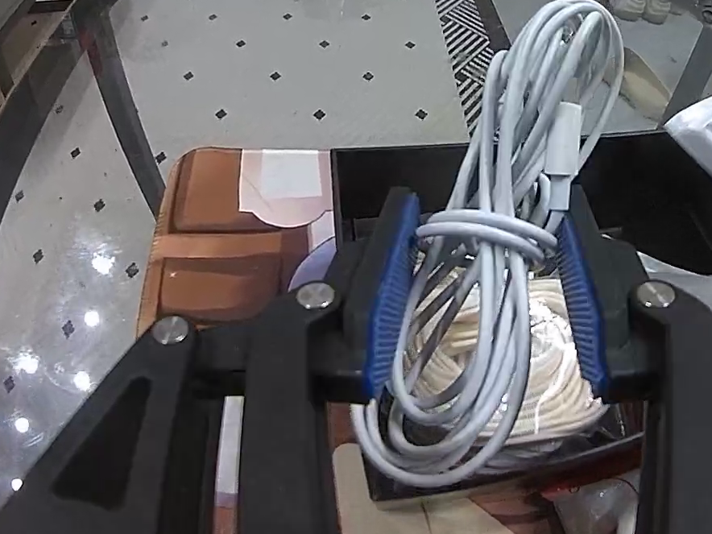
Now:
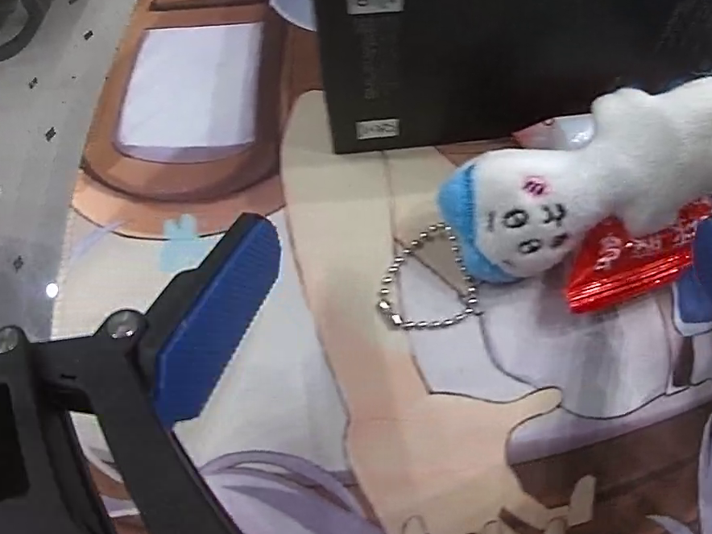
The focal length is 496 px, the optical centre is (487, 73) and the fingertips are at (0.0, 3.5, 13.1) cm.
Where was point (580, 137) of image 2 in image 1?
[600, 511]
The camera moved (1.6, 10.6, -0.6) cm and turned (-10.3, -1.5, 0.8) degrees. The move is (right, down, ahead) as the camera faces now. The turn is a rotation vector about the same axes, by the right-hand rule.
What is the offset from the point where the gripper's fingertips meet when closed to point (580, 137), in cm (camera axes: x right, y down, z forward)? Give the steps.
Match in image 1: (600, 511)
Lens distortion: too large to triangulate
Depth by eye ≈ 14.7 cm
Right of the camera = (x - centre x) · depth / focal length = (580 - 487) · 14.7 / 496 = 2.8 cm
Down from the camera = (y - centre y) · depth / focal length = (137 - 73) · 14.7 / 496 = 1.9 cm
From the fingertips = (right, down, depth) - fingertips = (2.8, 1.9, 14.7) - (0.0, 3.5, 13.1) = (2.8, -1.6, 1.6) cm
If I closed now, would that point be between the fingertips? no
